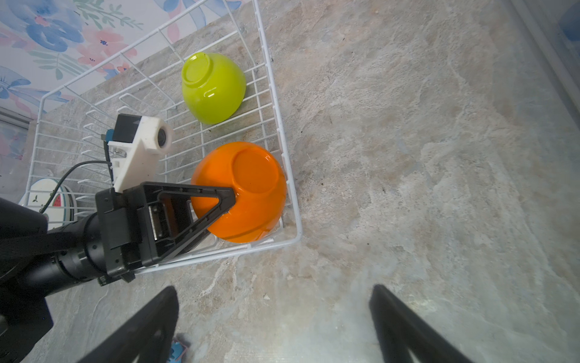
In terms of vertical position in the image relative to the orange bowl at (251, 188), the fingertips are further down.
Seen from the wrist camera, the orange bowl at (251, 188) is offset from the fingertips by 0.8 inches to the left.
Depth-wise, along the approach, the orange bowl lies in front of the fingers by 4.8 inches.
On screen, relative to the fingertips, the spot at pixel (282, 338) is lower.
